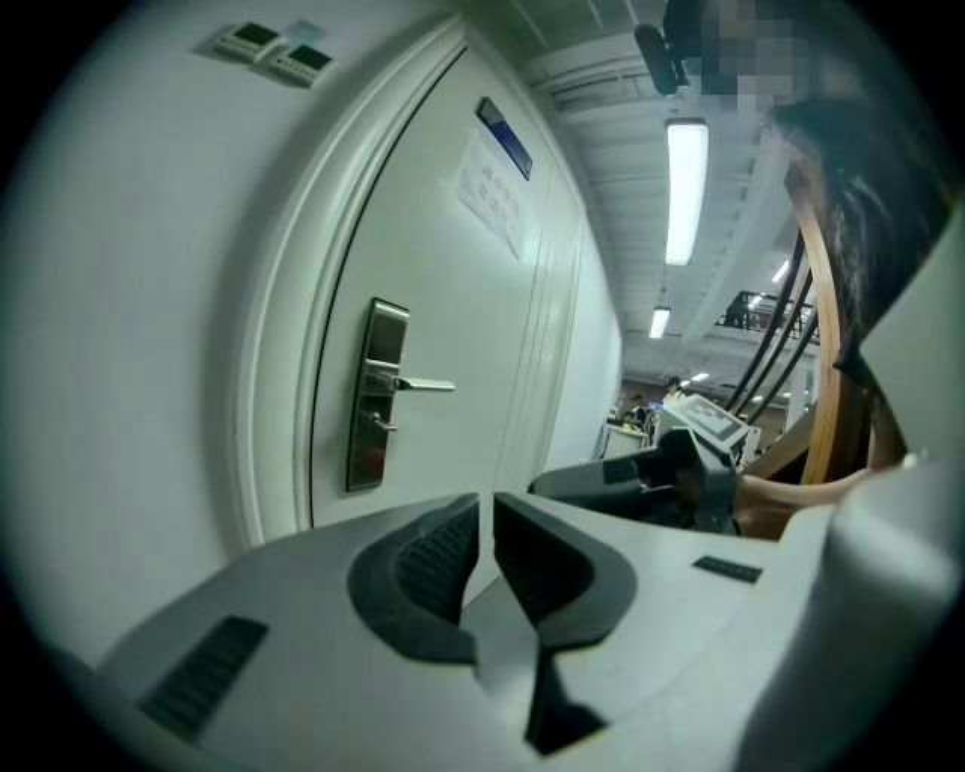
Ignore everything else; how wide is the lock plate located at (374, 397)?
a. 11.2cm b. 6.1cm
b
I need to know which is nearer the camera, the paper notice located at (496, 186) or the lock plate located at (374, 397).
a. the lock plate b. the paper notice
a
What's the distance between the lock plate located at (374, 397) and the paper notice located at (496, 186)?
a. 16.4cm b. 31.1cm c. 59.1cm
c
